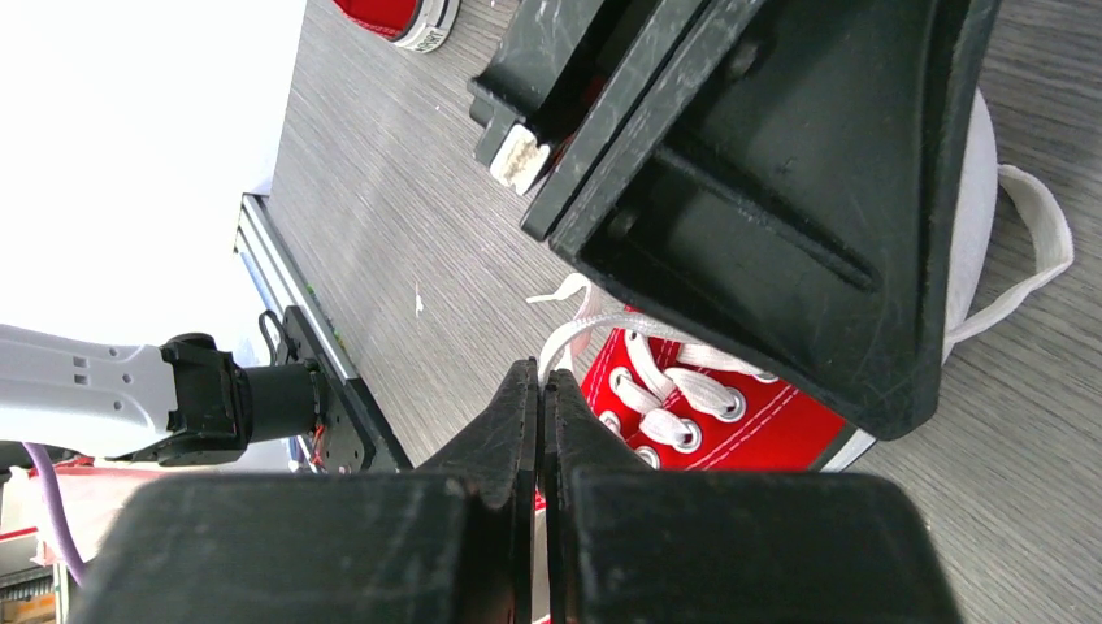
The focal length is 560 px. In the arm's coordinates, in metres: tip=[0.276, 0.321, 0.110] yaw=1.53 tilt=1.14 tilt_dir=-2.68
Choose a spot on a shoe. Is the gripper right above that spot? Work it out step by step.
Shoe: at (706, 415)
Where the gripper would land: (643, 370)
Offset right in the image ≈ 0.022 m
Offset up in the image ≈ -0.012 m
Image right, in the arm's axes = (cos(yaw), sin(yaw)) = (cos(1.53), sin(1.53)) = (0.041, 0.999)
Image up, in the arm's axes = (-sin(yaw), cos(yaw)) = (-0.999, 0.041)
Move = offset right * image right + offset up * image up = 0.022 * (0.041, 0.999) + (-0.012) * (-0.999, 0.041) = (0.013, 0.021) m
Goal = tip + move = (0.276, 0.321) + (0.013, 0.021) = (0.289, 0.342) m
Distance to move = sqrt(0.013^2 + 0.021^2) = 0.025 m
Lined up (within 0.02 m)? 0.025 >= 0.02, so no
